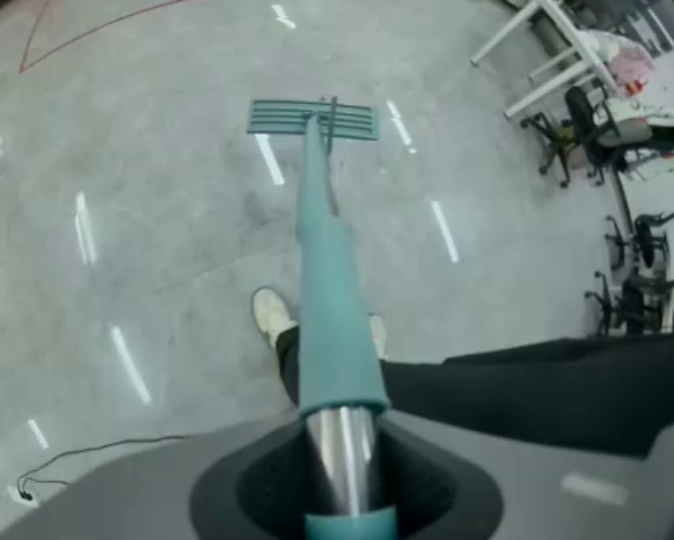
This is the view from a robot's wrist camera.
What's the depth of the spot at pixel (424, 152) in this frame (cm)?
101.2 centimetres
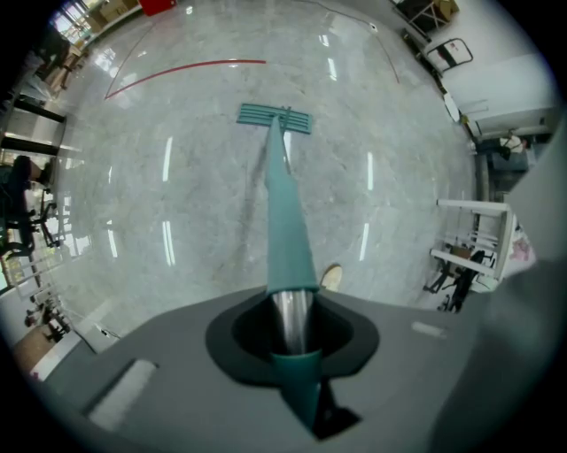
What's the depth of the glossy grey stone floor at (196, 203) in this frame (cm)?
50.0 centimetres
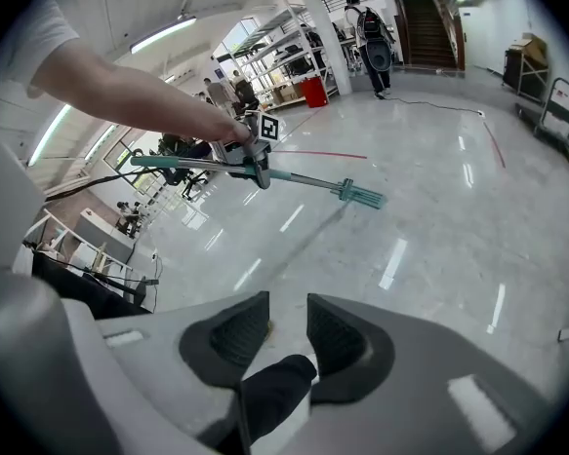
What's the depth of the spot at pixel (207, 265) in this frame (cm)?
107.5 centimetres
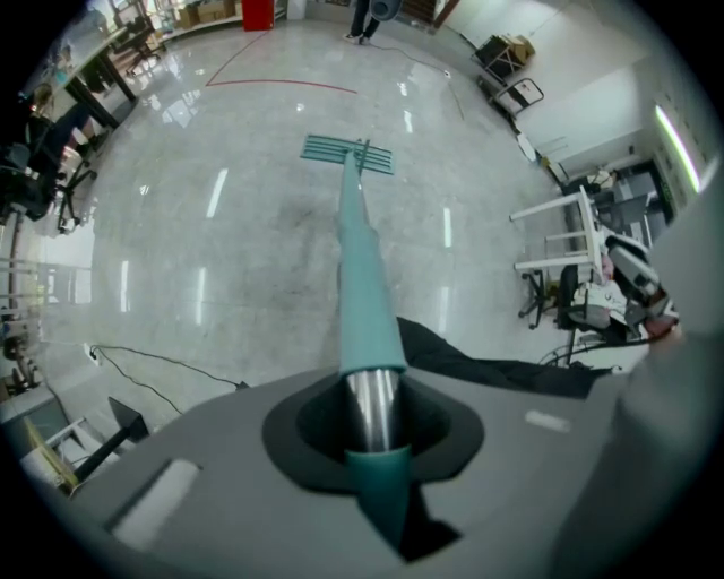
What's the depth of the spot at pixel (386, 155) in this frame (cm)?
51.6 centimetres
